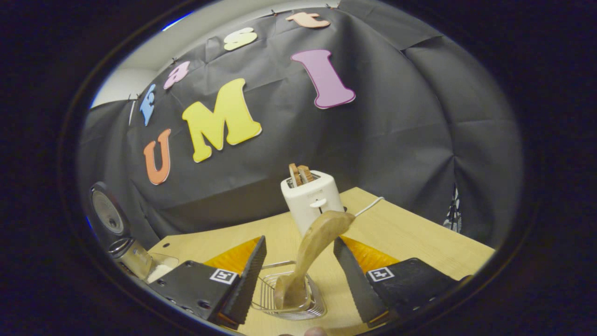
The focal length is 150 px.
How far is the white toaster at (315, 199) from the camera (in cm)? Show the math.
True size ≈ 11.9 cm
Edges: (290, 209), (338, 190)
Size in the image = √((338 − 290)² + (209 − 190)²) = 52 px
Distance from the camera = focal length × true size / size in the image = 150 × 11.9 / 52 = 34.3 cm
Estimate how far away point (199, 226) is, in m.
0.65
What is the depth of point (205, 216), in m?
0.63
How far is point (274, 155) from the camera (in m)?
0.54
